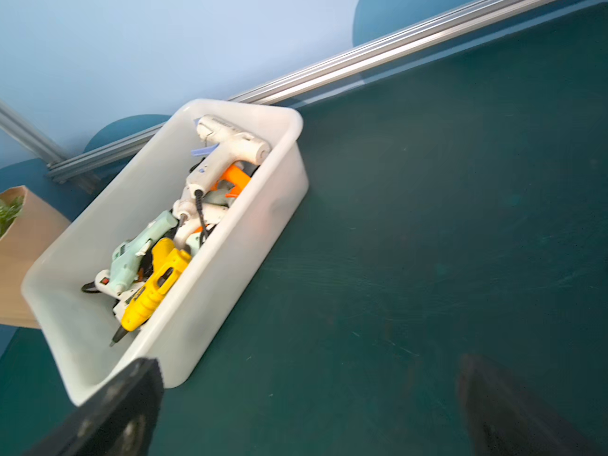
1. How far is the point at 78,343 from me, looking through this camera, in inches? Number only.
15.2
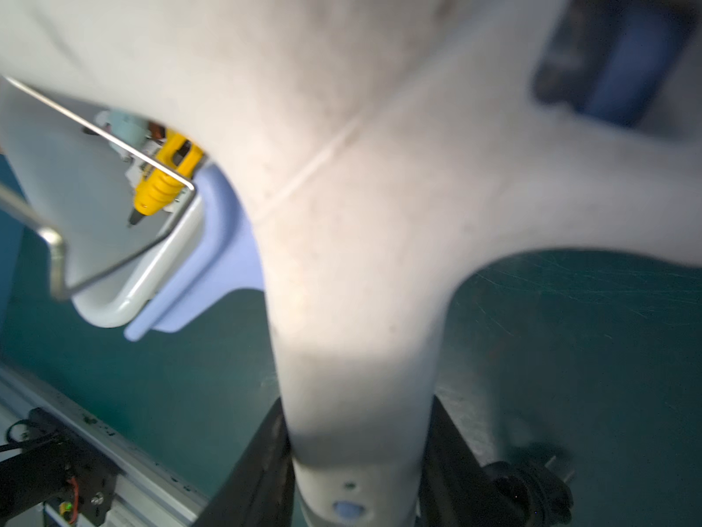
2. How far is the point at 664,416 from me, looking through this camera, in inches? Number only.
8.3
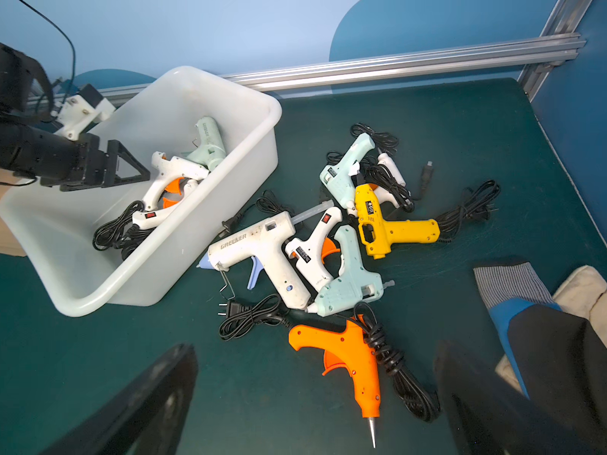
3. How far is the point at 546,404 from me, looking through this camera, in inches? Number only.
10.5
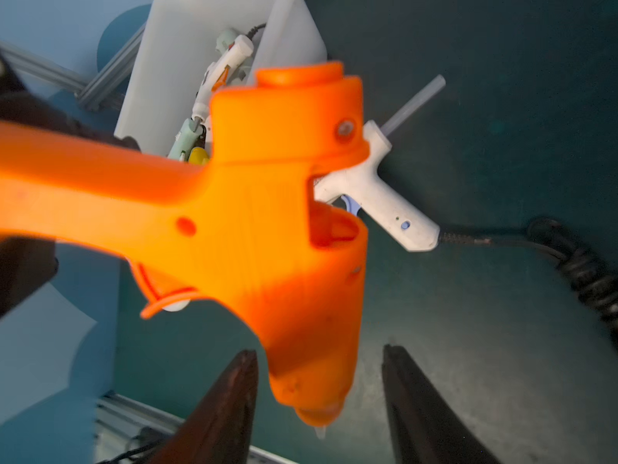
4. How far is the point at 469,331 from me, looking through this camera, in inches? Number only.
9.7
